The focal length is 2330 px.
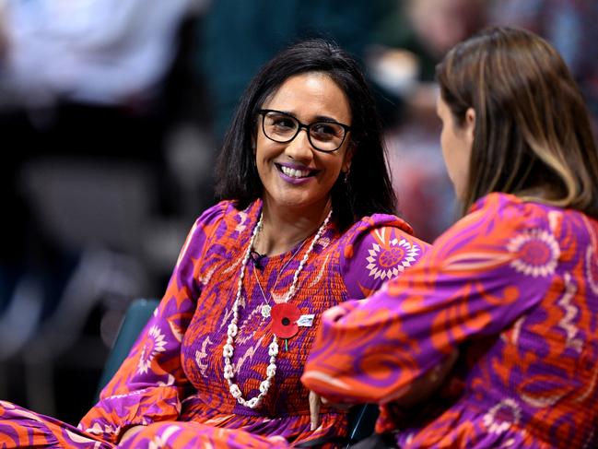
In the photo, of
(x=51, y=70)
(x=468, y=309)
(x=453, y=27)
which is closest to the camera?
(x=468, y=309)

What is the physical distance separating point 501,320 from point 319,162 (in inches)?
49.7

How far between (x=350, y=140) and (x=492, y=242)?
4.34ft

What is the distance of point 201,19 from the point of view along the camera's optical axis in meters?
10.3

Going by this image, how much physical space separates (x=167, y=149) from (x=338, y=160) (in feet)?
17.0

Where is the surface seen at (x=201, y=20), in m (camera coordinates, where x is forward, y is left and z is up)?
(10.34, 0.43, 0.90)

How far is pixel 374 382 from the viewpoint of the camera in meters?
4.12

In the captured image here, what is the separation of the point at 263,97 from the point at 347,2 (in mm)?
3823

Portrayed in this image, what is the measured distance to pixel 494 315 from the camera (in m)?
4.00

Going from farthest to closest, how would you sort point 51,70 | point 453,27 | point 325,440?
point 51,70 → point 453,27 → point 325,440

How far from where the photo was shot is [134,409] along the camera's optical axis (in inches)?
206

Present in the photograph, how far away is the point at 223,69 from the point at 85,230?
3.67 ft

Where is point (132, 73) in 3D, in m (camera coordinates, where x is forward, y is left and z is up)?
(10.27, 0.74, 0.67)

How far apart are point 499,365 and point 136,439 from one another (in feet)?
2.92

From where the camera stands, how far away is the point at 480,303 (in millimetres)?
3998

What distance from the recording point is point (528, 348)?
4.02 meters

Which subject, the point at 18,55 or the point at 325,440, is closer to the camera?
the point at 325,440

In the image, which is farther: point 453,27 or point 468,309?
point 453,27

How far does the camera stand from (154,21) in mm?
10234

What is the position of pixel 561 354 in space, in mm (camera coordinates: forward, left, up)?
(4027, -454, -225)

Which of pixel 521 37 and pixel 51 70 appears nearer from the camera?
pixel 521 37

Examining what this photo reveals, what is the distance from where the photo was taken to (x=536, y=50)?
4199 mm

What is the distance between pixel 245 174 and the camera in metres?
5.55
